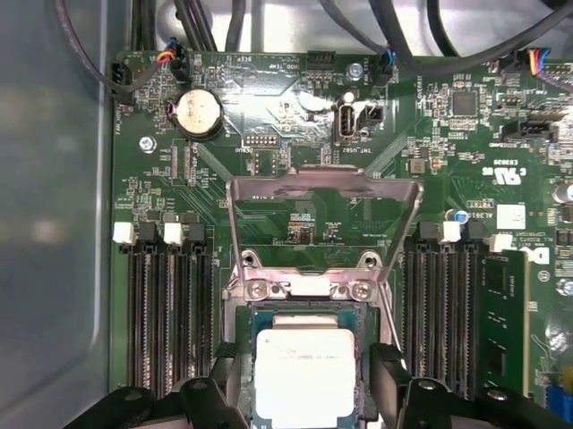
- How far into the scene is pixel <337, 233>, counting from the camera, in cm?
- About 16.4 centimetres.
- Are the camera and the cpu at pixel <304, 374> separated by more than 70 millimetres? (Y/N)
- Y.
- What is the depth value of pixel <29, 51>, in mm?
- About 113 millimetres.
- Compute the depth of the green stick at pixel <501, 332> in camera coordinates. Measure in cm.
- About 14.3 centimetres.
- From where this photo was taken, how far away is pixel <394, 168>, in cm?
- About 16.5 centimetres.
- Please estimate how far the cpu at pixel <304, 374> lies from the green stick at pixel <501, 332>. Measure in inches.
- About 3.3 inches.
